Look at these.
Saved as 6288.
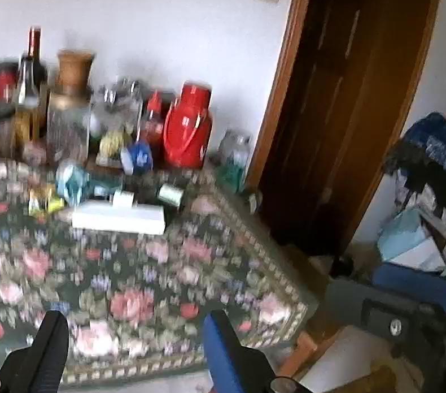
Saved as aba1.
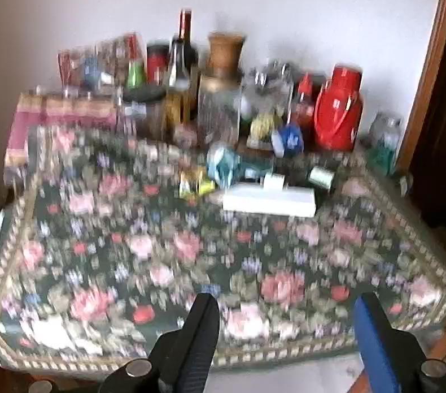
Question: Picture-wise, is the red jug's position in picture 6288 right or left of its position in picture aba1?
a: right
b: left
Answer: b

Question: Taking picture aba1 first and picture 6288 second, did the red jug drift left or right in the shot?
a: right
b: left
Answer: b

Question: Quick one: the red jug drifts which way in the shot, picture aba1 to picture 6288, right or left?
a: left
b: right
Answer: a

